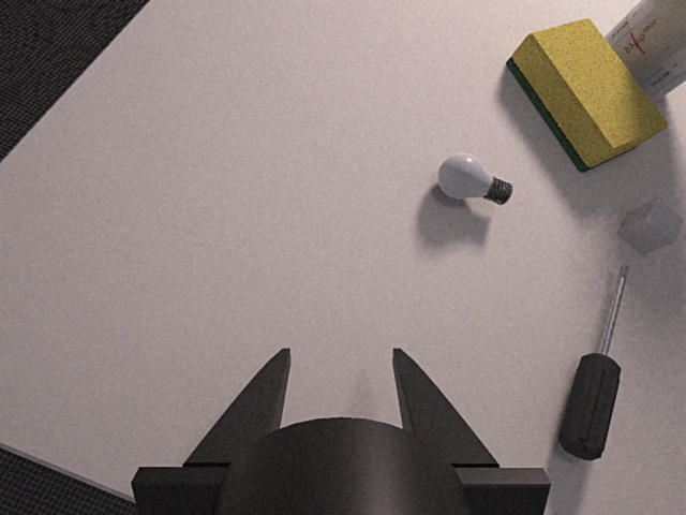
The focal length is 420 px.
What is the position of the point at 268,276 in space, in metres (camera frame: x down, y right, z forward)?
(0.009, -0.037, 0.213)

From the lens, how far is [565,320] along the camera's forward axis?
247 millimetres

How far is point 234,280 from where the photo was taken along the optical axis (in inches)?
8.17

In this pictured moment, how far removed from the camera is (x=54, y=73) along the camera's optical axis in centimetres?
119.3

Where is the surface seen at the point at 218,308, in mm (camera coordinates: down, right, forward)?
(24, -59, 201)

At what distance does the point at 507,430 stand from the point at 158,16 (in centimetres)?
29.9

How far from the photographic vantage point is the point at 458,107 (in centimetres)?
28.2

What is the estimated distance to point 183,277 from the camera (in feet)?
0.663

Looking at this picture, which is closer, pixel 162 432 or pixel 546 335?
pixel 162 432

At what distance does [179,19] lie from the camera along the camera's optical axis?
0.250 metres

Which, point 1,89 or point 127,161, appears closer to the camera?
point 127,161

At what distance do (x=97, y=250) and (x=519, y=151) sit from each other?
255 mm

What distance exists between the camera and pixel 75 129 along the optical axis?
213 mm

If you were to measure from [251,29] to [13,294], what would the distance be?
0.637ft

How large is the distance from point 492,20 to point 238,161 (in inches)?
9.01

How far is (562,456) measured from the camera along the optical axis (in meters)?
0.219
